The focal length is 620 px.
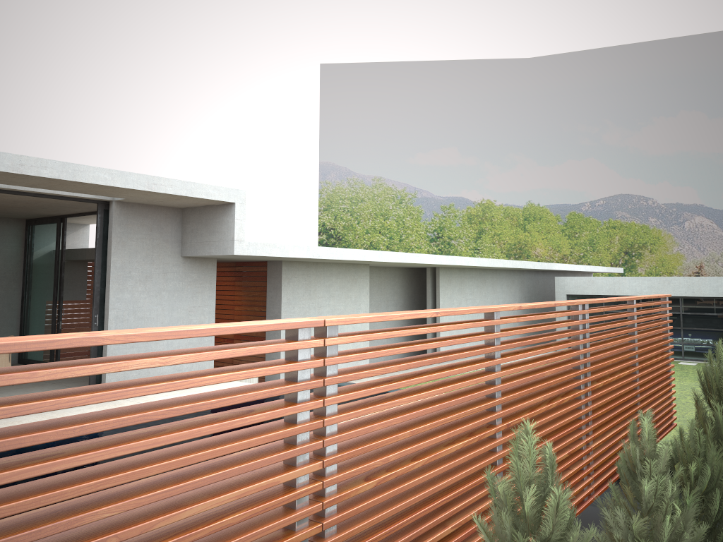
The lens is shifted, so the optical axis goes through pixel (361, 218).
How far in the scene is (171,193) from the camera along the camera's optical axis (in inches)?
392

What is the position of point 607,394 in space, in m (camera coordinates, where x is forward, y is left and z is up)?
(6.16, -2.43, -1.74)

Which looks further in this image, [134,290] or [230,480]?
[134,290]

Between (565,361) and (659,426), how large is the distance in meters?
3.43

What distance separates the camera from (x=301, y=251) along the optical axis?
12.3 meters

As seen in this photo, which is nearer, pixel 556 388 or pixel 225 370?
pixel 225 370

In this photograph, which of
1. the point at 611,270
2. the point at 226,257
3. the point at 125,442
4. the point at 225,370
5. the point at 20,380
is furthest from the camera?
the point at 611,270

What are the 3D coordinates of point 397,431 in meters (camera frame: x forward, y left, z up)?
(3.20, -0.18, -1.09)

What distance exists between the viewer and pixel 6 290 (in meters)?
13.9

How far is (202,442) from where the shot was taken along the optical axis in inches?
90.4

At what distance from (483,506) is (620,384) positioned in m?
3.13

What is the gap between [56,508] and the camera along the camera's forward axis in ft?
6.12

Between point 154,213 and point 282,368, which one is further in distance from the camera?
point 154,213

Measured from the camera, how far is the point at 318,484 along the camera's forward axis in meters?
2.64

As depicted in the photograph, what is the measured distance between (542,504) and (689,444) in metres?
3.46

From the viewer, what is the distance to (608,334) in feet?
20.0

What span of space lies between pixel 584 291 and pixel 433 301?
6473 mm

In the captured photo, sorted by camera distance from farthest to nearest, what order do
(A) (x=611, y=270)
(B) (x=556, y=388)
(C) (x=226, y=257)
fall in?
(A) (x=611, y=270), (C) (x=226, y=257), (B) (x=556, y=388)

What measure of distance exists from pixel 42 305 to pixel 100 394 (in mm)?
13271

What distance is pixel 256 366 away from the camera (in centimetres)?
246

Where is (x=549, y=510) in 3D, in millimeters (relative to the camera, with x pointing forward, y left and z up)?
(2585, -780, -1210)

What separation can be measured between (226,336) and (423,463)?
12717 millimetres

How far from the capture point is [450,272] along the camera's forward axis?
20.1 metres
